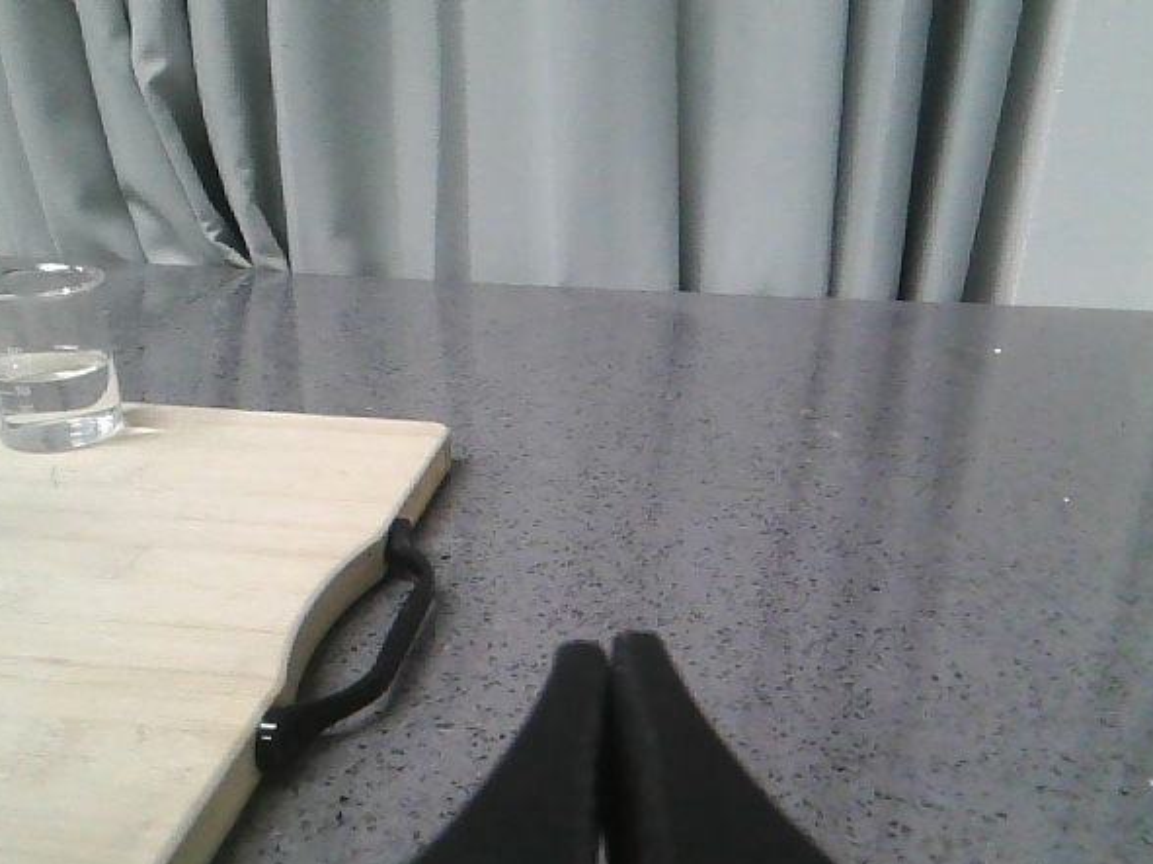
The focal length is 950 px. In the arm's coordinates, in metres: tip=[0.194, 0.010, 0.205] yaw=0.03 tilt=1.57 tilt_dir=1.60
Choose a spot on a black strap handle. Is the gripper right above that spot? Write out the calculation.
Black strap handle: pixel (395, 650)
Where the gripper would land: below the image
Offset right in the image ≈ -0.061 m
Offset up in the image ≈ 0.130 m
Image right, in the arm's axes = (cos(yaw), sin(yaw)) = (cos(0.03), sin(0.03)) = (1.000, 0.030)
Image up, in the arm's axes = (-sin(yaw), cos(yaw)) = (-0.030, 1.000)
Move = offset right × image right + offset up × image up = -0.061 × (1.000, 0.030) + 0.130 × (-0.030, 1.000) = (-0.065, 0.128) m
Goal = tip + move = (0.194, 0.010) + (-0.065, 0.128) = (0.129, 0.138) m
Distance to move = √((-0.065)² + 0.128²) = 0.144 m
Lined up (within 0.02 m)? 0.144 ≥ 0.02, so no
